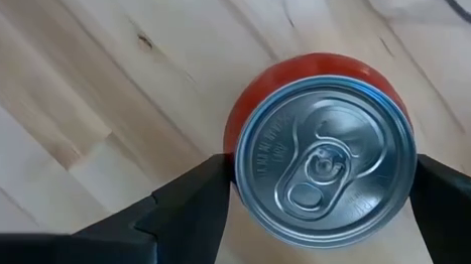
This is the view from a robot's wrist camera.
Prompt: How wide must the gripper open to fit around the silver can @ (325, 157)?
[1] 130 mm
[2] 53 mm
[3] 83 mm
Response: [2]

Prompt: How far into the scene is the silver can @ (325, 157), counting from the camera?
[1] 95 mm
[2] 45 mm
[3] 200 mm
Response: [1]

